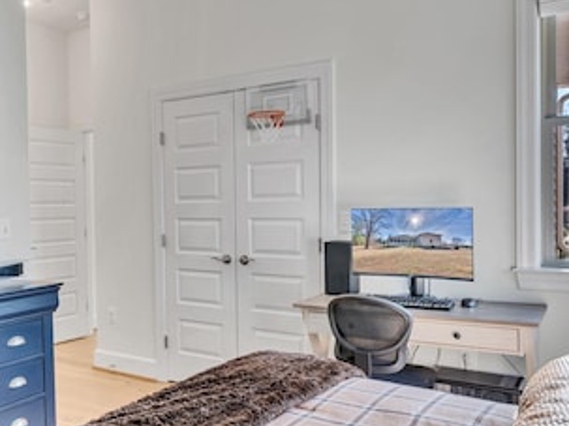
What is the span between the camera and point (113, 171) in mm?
4631

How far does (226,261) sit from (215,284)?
0.68ft

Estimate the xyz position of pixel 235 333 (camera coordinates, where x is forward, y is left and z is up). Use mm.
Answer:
(4142, 369, -872)

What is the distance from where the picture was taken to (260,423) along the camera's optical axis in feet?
5.21

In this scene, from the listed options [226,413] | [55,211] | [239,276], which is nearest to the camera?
[226,413]

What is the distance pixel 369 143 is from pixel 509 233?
952mm

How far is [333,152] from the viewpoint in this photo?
3.75m

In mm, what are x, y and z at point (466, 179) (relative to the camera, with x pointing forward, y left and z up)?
(3366, -993, 187)

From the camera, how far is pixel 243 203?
409 centimetres

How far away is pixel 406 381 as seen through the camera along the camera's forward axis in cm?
322

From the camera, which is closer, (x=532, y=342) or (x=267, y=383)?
(x=267, y=383)

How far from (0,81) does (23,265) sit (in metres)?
1.12

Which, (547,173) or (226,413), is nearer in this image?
(226,413)

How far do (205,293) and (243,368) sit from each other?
91.6 inches

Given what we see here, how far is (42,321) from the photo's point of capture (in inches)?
117

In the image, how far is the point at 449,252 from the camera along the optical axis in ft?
10.5

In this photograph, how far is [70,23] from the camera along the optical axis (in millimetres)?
5617

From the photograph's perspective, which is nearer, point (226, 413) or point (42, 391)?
point (226, 413)

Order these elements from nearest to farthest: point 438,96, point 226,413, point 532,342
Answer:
1. point 226,413
2. point 532,342
3. point 438,96

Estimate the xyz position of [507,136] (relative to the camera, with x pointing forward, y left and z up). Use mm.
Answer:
(3259, -1172, 411)

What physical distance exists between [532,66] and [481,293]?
1.24m

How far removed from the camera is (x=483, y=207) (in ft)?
10.9

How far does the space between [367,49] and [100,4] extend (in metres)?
2.40
